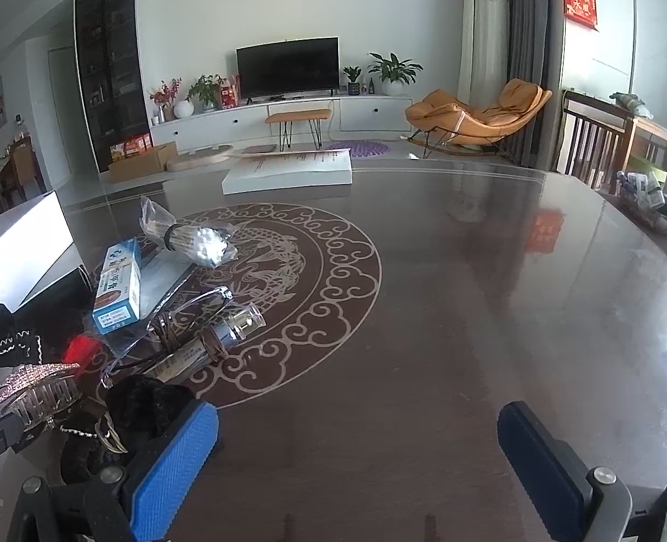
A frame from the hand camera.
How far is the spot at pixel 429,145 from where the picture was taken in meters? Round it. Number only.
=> 2.3
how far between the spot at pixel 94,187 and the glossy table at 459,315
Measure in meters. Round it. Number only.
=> 3.6
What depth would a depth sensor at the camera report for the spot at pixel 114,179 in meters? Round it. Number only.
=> 2.6
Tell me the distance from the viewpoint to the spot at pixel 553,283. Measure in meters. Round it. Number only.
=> 0.3
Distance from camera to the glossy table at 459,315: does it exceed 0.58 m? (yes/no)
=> No.
